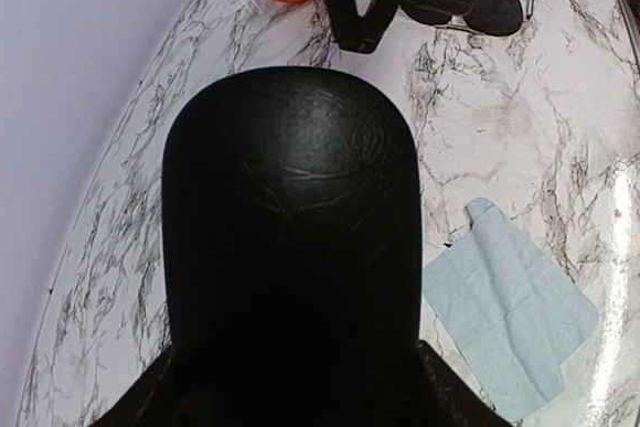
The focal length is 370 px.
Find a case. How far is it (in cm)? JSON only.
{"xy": [292, 251], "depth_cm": 7.5}
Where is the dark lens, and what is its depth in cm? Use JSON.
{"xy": [497, 8], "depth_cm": 28.8}
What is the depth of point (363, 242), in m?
0.077
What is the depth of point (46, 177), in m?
0.521
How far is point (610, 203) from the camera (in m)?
0.202
